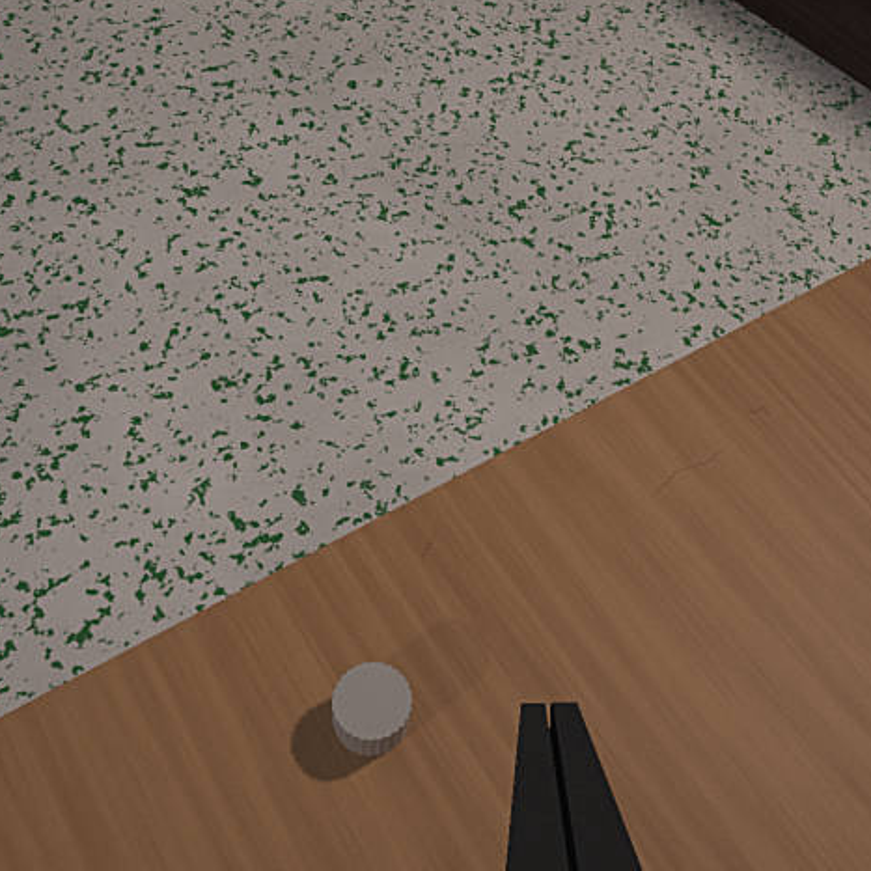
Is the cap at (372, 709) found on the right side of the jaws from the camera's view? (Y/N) N
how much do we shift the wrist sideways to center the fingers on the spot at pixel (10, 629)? left: 119 millimeters
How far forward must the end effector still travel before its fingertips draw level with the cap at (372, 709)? approx. 98 millimeters
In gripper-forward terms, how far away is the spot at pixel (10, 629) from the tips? approx. 121 millimeters
